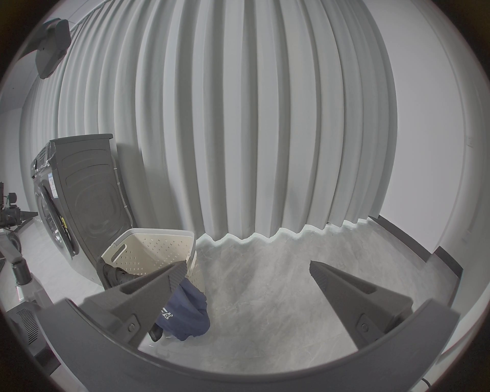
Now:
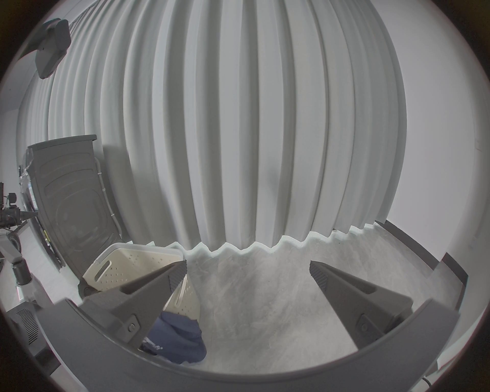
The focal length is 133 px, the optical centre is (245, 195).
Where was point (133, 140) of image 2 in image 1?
[147, 139]
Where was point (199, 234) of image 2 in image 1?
[204, 226]
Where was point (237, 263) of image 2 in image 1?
[238, 251]
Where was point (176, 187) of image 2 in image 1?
[185, 181]
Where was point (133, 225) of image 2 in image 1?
[143, 217]
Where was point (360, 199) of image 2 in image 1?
[351, 194]
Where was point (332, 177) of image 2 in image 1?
[323, 173]
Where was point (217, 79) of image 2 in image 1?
[221, 87]
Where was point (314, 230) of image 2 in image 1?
[309, 223]
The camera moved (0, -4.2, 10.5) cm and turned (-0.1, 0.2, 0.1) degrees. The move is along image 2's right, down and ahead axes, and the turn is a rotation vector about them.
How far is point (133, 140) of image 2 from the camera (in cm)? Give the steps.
In image 1: (147, 139)
Lens distortion: too large to triangulate
Estimated depth ≈ 55.8 cm
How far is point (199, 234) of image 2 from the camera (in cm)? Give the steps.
In image 1: (204, 226)
Lens distortion: small
With the camera's turn undone = (204, 226) rotated by (0.1, -0.2, -0.1) degrees = (204, 226)
Parallax in y = 226 - 234 = -8 px, too small to triangulate
Estimated depth ≈ 87.7 cm
